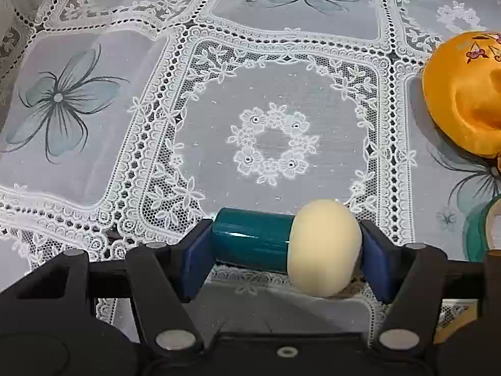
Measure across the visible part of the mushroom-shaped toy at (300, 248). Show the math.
Physical span: about 5.3 cm
Opposite edges: (214, 248), (361, 248)
Span in pixels = 361 - 214 = 147 px
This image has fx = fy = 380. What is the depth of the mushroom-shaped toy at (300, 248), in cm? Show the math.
Depth = focal length * physical span / span in pixels = 380 * 5.3 / 147 = 13.7 cm
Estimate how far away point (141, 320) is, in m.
0.06
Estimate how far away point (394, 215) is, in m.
0.17
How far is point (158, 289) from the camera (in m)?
0.08
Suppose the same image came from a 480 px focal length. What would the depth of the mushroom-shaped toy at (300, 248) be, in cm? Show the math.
Depth = focal length * physical span / span in pixels = 480 * 5.3 / 147 = 17.3 cm
